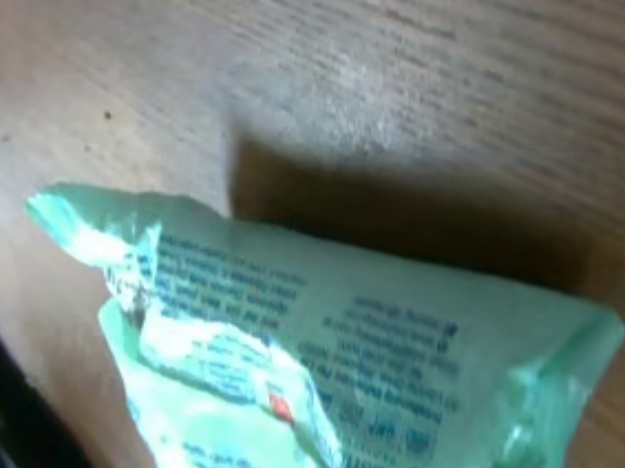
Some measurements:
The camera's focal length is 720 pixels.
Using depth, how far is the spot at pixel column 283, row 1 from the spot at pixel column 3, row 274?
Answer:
12 inches
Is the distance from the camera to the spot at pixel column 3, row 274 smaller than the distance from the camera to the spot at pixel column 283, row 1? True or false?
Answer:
false
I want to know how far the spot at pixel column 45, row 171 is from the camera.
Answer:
10 inches
